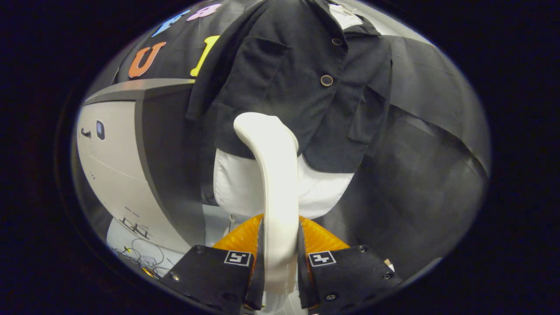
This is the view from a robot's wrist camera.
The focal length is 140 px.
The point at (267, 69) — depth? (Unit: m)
0.174 meters
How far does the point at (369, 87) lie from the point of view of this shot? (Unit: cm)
21.7 centimeters
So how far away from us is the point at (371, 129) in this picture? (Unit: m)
0.273 meters
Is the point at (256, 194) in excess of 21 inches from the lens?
nope
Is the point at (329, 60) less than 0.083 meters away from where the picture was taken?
nope
